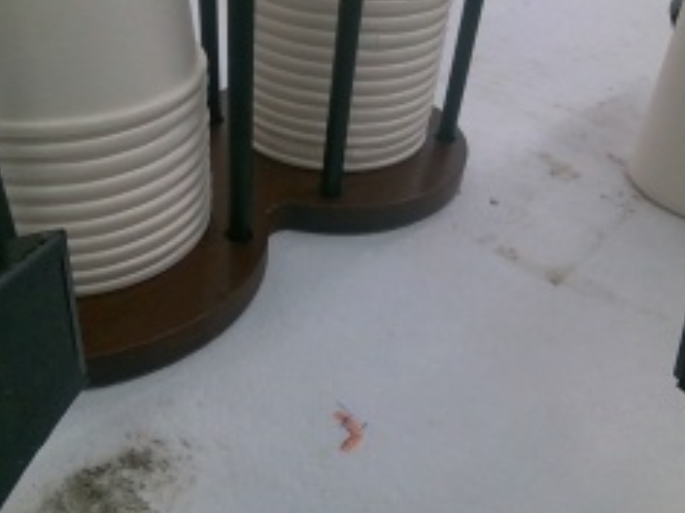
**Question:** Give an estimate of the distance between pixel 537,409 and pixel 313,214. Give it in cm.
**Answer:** 9.1cm

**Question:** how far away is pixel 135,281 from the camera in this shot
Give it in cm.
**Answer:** 16.6cm

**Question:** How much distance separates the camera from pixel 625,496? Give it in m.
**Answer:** 0.146m

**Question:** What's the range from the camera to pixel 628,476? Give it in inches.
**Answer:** 5.9in

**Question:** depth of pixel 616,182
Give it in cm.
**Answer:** 26.0cm

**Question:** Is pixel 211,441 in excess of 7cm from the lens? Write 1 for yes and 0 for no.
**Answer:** 1

